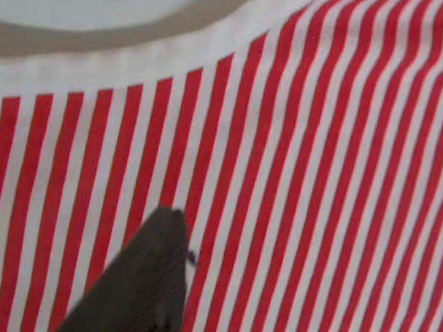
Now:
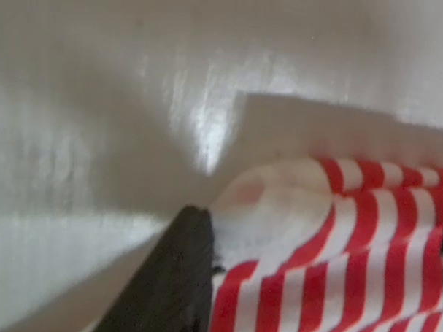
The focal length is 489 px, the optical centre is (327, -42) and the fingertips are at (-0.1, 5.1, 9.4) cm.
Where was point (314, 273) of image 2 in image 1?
[341, 19]
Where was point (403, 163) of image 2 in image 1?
out of view
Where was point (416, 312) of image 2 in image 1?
[405, 67]
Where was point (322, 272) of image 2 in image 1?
[347, 20]
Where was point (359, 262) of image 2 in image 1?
[369, 19]
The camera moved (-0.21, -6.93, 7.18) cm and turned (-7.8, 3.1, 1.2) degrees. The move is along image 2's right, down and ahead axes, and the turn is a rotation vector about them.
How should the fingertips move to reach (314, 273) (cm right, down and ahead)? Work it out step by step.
Same point in image 1: (341, 19)
Lens distortion: small
Without the rotation = (341, 19) rotated by (7.8, -3.1, -1.2) degrees = (315, -48)
Shift in y = -48 - 273 = -321 px
Pixels from centre = -48 - (-42) = -6 px
Depth = (focal length · move down - pixels from centre · move ahead) / shift = (489 · (-6.93) - (-6) · 7.18) / (-321) = (-3388.77 - (-43.08)) / (-321) = -3345.69 / (-321) = 10.4 cm
Right of the camera ≈ -0.3 cm
Down from the camera ≈ 6.3 cm
From the fingertips = (right, down, depth) - fingertips = (-0.3, 6.3, 10.4) - (-0.1, 5.1, 9.4) = (-0.2, 1.2, 1.0) cm
Between the fingers? maybe
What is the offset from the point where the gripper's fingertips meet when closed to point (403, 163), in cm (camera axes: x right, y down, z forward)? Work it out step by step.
Same point in image 1: out of view, so can't triangulate
Depth by eye ≈ 11.2 cm
Right of the camera ≈ 1.7 cm
Down from the camera ≈ 4.4 cm
From the fingertips = (right, down, depth) - fingertips = (1.7, 4.4, 11.2) - (-0.1, 5.1, 9.4) = (1.8, -0.7, 1.8) cm
Between the fingers? no
